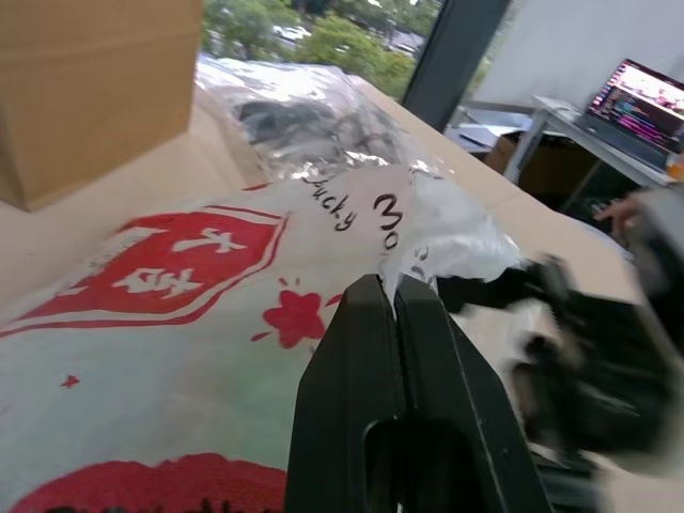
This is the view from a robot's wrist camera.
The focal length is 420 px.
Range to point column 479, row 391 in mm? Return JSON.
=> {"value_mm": 62}
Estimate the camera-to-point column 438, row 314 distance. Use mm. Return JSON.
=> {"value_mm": 75}
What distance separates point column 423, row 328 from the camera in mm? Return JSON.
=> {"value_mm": 72}
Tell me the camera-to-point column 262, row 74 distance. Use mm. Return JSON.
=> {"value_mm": 483}
